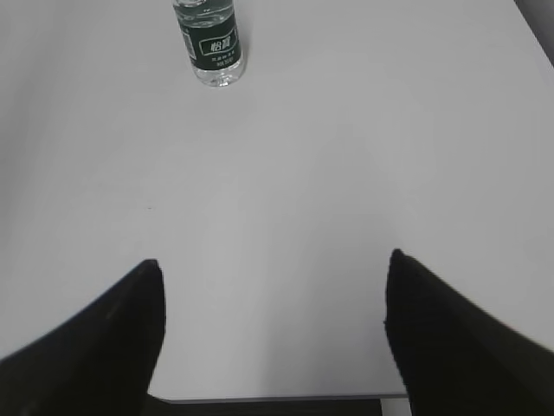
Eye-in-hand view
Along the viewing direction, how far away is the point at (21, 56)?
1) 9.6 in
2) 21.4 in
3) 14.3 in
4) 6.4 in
2) 21.4 in
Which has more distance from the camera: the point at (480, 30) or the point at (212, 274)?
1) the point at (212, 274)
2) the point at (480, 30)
2) the point at (480, 30)
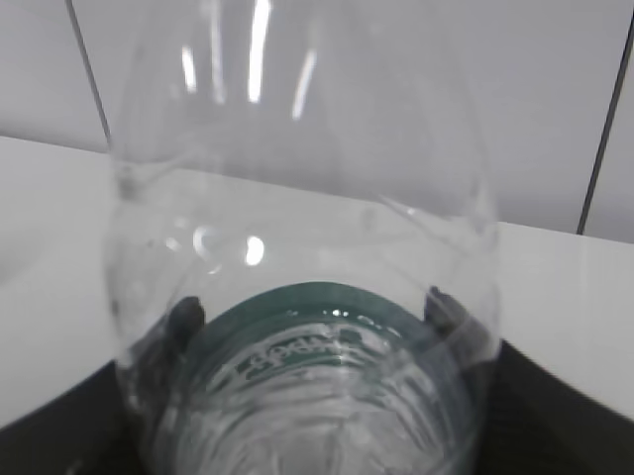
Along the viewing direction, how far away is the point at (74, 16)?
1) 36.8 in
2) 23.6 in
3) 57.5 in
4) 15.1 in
4) 15.1 in
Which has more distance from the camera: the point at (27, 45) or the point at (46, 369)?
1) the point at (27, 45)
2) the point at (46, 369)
1) the point at (27, 45)
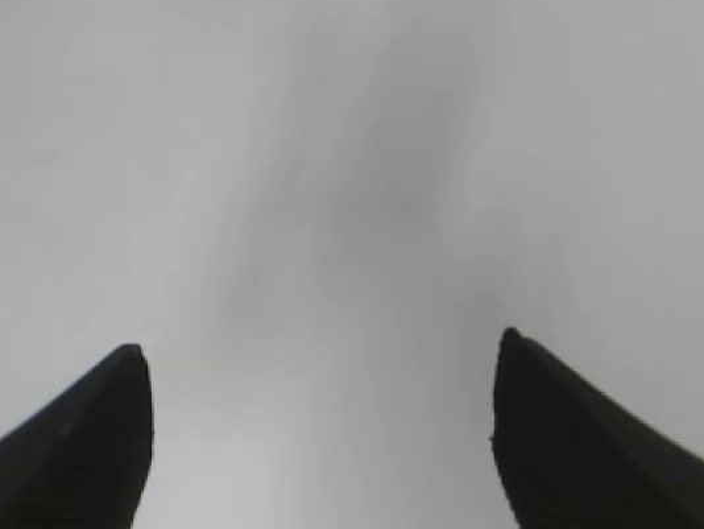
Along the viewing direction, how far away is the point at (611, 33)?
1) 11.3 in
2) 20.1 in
1) 11.3 in
